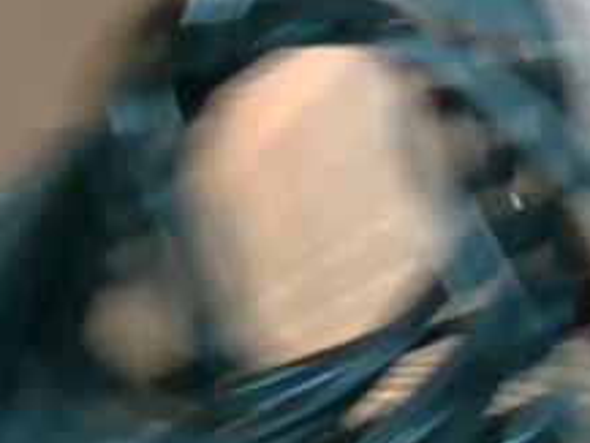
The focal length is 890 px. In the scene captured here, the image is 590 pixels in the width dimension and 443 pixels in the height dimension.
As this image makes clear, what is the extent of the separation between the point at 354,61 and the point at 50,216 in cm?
22.7

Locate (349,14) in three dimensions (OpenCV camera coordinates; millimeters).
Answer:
(9, -33, 144)

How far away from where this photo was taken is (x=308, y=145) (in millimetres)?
432

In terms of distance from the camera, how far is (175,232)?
14.6 centimetres

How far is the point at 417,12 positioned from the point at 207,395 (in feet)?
0.229

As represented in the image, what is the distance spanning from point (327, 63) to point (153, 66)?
0.807 ft

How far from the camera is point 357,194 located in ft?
1.211

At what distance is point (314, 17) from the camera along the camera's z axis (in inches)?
5.70

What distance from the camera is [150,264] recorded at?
14.8cm

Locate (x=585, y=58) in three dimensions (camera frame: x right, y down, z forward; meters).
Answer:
(0.067, -0.038, 0.197)

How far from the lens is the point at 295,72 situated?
0.437m

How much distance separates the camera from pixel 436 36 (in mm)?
137

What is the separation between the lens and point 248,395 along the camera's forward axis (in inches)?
5.79

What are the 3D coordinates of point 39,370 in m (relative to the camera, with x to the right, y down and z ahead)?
(-0.037, 0.022, 0.139)

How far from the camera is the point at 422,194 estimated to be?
301mm
